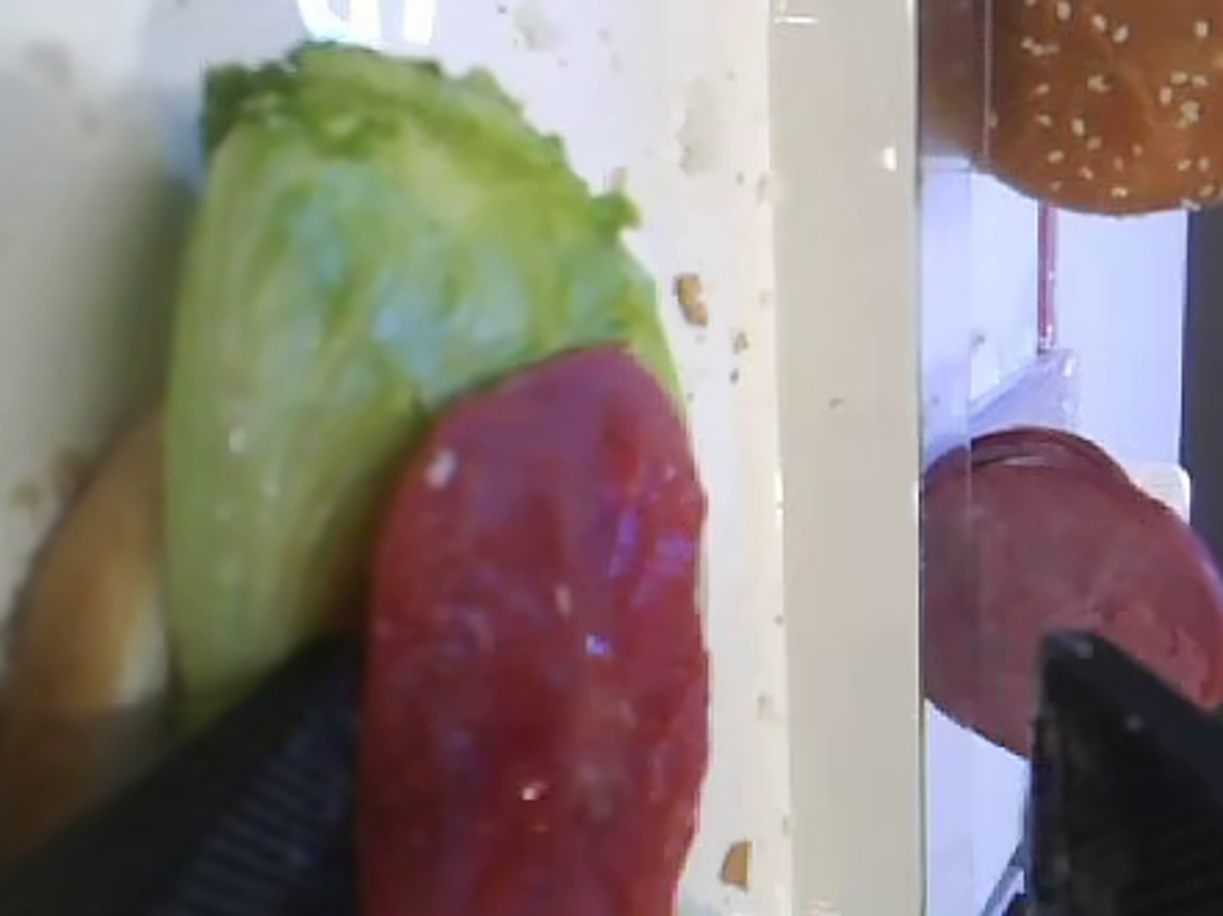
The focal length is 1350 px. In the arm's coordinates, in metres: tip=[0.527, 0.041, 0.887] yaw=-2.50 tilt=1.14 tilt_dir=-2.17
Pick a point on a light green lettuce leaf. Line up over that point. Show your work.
Light green lettuce leaf: at (366, 347)
Going straight down, the gripper lands at: (589, 713)
Error right in the picture ~ -0.018 m
Error up in the picture ~ 0.035 m
Picture right, in the arm's axes = (cos(yaw), sin(yaw)) = (cos(-2.50), sin(-2.50)) = (-0.801, -0.598)
Picture up, in the arm's axes = (-sin(yaw), cos(yaw)) = (0.598, -0.801)
Move = error right * picture right + error up * picture up = -0.018 * (-0.801, -0.598) + 0.035 * (0.598, -0.801) = (0.035, -0.017) m
New position = tip + move = (0.527, 0.041) + (0.035, -0.017) = (0.562, 0.024) m
Distance to move = sqrt(0.035**2 + (-0.017)**2) = 0.039 m
Lined up already (within 0.02 m)? 0.039 >= 0.02, so no
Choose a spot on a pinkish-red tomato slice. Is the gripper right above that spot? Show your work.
Pinkish-red tomato slice: at (543, 734)
Going straight down, the gripper lands at: (589, 713)
Error right in the picture ~ -0.006 m
Error up in the picture ~ 0.000 m
Picture right, in the arm's axes = (cos(yaw), sin(yaw)) = (cos(-2.50), sin(-2.50)) = (-0.801, -0.598)
Picture up, in the arm's axes = (-sin(yaw), cos(yaw)) = (0.598, -0.801)
Move = error right * picture right + error up * picture up = -0.006 * (-0.801, -0.598) + 0.000 * (0.598, -0.801) = (0.005, 0.004) m
New position = tip + move = (0.527, 0.041) + (0.005, 0.004) = (0.532, 0.045) m
Distance to move = sqrt(0.005**2 + 0.004**2) = 0.006 m
Lined up (within 0.02 m)? 0.006 < 0.02, so yes
